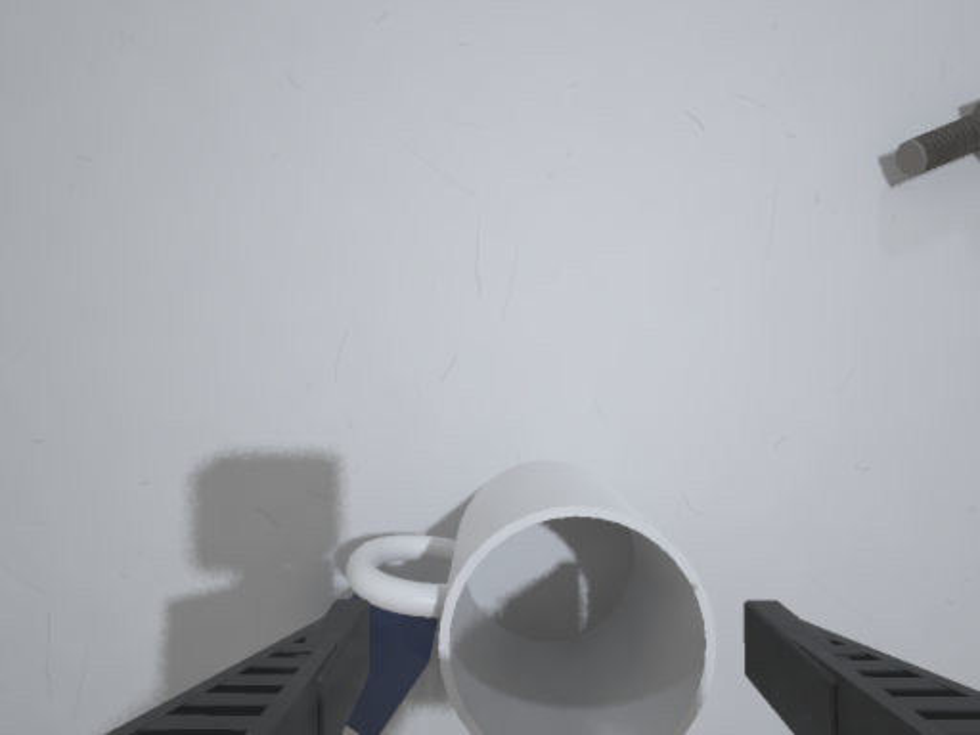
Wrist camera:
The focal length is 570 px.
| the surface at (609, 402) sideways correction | Right by 36 millimetres |
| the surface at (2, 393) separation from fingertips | 266 millimetres |
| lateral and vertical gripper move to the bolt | Right by 170 millimetres, up by 158 millimetres |
